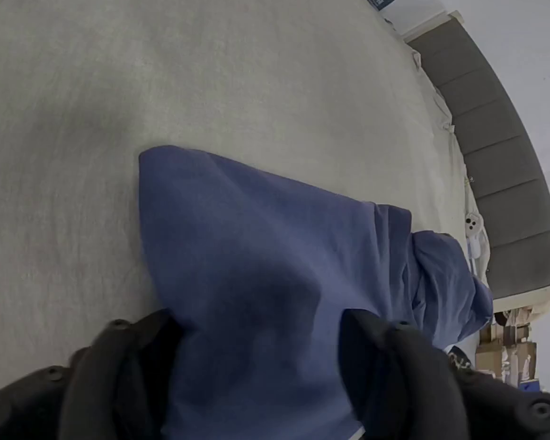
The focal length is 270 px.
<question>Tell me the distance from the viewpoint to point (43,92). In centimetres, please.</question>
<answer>Around 7.5 centimetres</answer>
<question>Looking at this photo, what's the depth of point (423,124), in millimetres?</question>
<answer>Around 528 millimetres</answer>
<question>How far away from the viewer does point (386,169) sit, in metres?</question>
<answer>Around 0.303 metres</answer>
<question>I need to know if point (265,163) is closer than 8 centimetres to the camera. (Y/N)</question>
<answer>N</answer>
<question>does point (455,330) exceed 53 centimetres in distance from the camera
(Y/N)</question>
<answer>N</answer>
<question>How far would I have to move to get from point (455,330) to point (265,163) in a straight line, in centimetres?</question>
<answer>Around 31.2 centimetres</answer>
